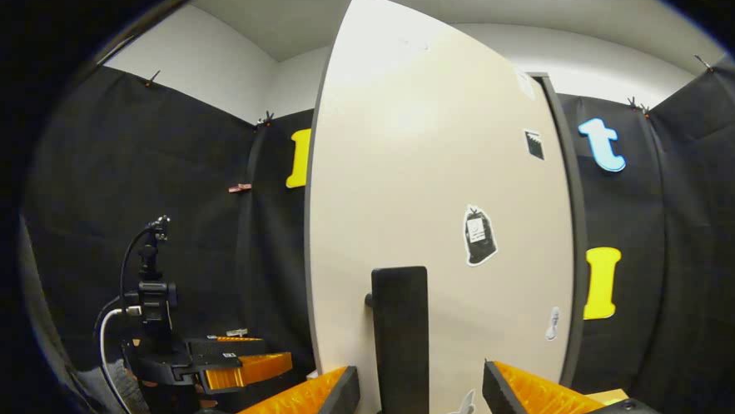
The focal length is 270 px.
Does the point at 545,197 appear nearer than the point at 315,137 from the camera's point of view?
No

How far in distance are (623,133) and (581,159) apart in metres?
0.312

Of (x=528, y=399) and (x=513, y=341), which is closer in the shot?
(x=528, y=399)

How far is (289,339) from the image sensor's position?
97.0 centimetres

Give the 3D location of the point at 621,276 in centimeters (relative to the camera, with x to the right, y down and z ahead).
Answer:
(91.8, 24.9, 60.9)

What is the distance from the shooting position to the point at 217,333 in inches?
33.24

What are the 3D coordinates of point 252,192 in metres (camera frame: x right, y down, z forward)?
(-0.543, -0.096, 1.180)

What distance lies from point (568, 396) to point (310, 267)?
0.139 meters

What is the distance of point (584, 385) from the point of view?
54.6 cm

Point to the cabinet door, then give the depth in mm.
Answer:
[444, 274], 165 mm

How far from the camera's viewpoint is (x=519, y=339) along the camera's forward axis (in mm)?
195

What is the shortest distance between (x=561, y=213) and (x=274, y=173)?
115.3cm

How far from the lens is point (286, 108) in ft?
4.489

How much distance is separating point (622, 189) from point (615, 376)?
2.911ft

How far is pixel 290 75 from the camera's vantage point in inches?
58.74

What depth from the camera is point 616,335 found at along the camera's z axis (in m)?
0.555

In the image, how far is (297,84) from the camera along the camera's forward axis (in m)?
1.417

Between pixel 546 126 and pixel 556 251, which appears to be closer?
pixel 556 251
